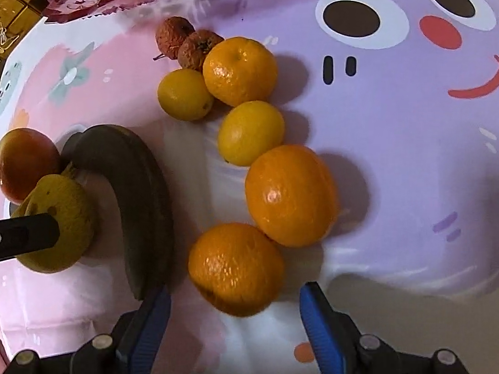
Q: Tell me if the small orange at (290, 190) is wider than 0.02m. Return JSON.
A: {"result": true}
Q: How far is the small orange at (290, 190) from the yellow-orange citrus fruit at (239, 68) (m)? No need to be exact. Return JSON.
A: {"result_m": 0.07}
